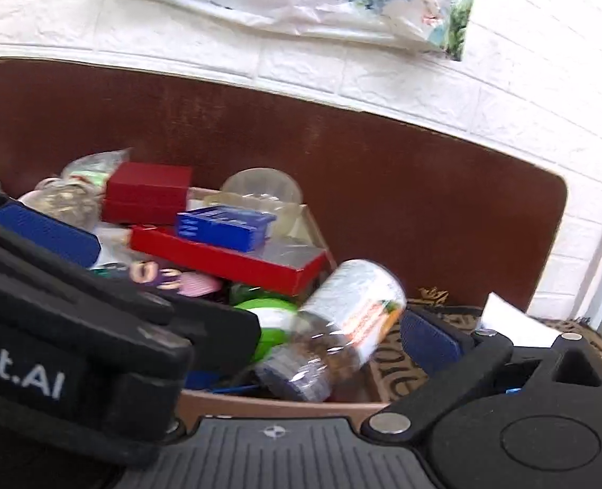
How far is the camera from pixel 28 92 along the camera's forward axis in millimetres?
375

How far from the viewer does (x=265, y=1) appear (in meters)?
0.375

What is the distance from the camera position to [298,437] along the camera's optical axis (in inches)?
2.22

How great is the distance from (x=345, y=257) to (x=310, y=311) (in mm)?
297

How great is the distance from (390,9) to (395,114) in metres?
0.139

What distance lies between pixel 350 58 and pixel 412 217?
21.4 centimetres

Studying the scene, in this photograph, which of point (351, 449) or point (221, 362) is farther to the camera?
point (221, 362)

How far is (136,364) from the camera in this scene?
50 millimetres

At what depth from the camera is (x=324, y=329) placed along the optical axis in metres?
0.203

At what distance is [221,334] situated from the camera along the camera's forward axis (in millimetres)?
106

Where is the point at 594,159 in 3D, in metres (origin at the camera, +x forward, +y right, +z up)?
(0.557, 0.533, 0.139)

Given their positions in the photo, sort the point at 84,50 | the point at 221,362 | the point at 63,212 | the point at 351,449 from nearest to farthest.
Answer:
the point at 351,449 < the point at 221,362 < the point at 63,212 < the point at 84,50

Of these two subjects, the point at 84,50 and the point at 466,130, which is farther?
the point at 466,130

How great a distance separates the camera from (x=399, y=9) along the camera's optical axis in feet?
1.229

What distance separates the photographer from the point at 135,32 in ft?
1.281

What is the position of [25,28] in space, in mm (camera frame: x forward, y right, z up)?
(356, -349, 270)

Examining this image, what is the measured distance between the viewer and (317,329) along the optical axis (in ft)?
0.671

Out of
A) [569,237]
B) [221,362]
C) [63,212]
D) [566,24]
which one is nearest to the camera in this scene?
[221,362]

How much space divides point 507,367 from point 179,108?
42.1 cm

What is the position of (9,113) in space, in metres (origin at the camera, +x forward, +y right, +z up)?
(0.380, -0.367, 0.160)

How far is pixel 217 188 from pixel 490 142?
0.386 m

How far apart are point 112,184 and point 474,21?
49.2 cm

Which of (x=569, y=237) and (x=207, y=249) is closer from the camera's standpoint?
(x=207, y=249)
